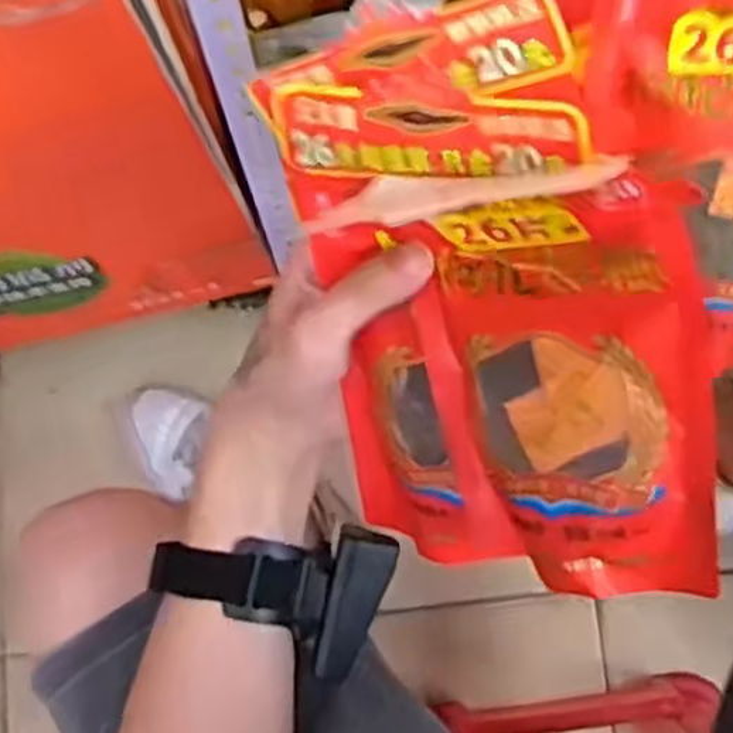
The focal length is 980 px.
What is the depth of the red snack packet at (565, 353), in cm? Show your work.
Opposite edges: (545, 174), (587, 596)
Physical size ≈ 15.6 cm
Size in the image = √((587 − 545)² + (596 − 174)²) = 424 px
Distance = focal length × physical size / size in the image = 980 × 15.6 / 424 = 36.1 cm
